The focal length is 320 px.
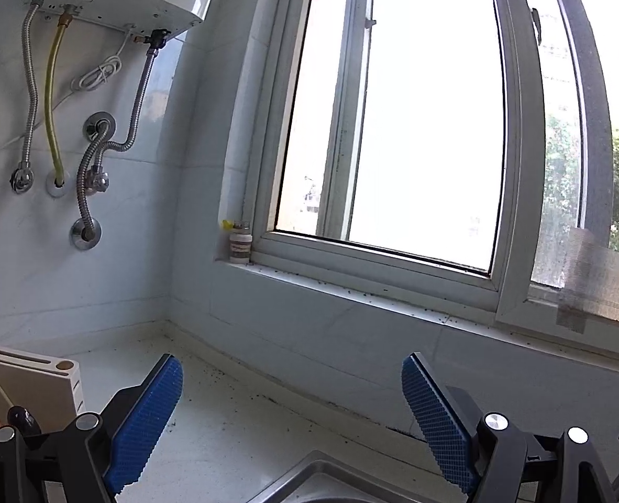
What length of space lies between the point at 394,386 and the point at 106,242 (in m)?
0.586

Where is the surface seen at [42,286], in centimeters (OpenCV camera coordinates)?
(-49.5, 5.5, 44.4)

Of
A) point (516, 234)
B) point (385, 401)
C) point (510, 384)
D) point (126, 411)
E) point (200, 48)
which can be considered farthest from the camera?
point (200, 48)

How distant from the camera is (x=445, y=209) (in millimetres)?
512

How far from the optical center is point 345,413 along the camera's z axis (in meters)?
0.457

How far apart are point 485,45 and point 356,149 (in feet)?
1.113

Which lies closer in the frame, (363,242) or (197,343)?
(363,242)

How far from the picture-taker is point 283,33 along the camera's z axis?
0.614 metres

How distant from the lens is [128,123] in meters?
0.539

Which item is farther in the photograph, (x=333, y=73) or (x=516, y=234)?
(x=333, y=73)

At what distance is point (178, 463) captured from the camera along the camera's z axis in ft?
1.044

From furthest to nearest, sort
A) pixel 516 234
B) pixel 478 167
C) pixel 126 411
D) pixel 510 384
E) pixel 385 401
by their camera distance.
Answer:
pixel 478 167 → pixel 385 401 → pixel 516 234 → pixel 510 384 → pixel 126 411

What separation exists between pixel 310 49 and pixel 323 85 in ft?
0.361

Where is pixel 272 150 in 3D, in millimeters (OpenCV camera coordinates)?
(-73, -207, 635)

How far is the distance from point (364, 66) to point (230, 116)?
0.289m

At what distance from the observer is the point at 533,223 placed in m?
0.362

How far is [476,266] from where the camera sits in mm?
481

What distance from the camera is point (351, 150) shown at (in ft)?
1.928

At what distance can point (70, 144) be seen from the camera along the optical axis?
0.449 meters

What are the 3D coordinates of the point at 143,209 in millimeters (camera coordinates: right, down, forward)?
(-349, -94, 615)

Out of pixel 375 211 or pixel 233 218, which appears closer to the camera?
pixel 375 211

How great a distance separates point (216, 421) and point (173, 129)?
1.948 feet

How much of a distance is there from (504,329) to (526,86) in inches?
14.13
